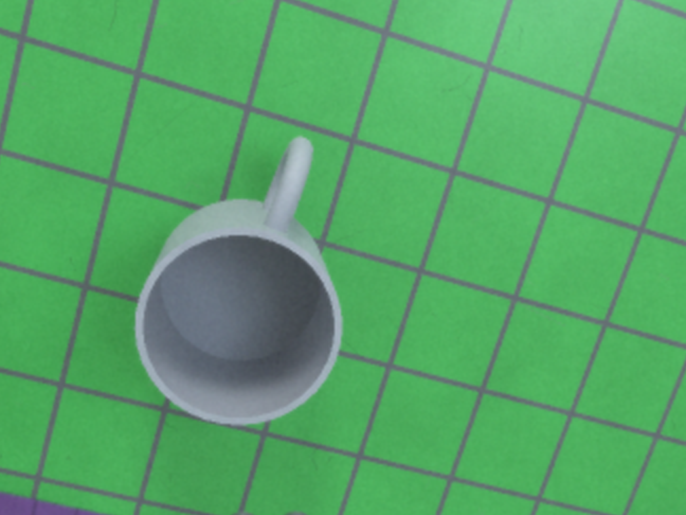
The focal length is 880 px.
[request] What's the straight distance from the mug at (x=242, y=306) over to point (x=68, y=126) in cm? Number only.
[reply] 11.3
[request] What distance is there between point (x=1, y=149) and point (x=456, y=181) in cm? Number only.
[reply] 21.0
[request] Can you tell how far the mug at (x=242, y=306) is from the camera in cm? Number only.
[reply] 42.4
[request] how far between point (x=623, y=501) and point (x=66, y=467)
[cm] Number only.
[reply] 29.3
[request] From this vantage point, how far off is point (x=66, y=467) in cm? Number only.
[reply] 43.5
[request] In terms of distance to the camera, which is greater: point (x=68, y=126) or point (x=623, y=501)?
[reply] point (x=623, y=501)
[request] From this vantage point, how far off is point (x=418, y=147) in cm? Number only.
[reply] 42.1
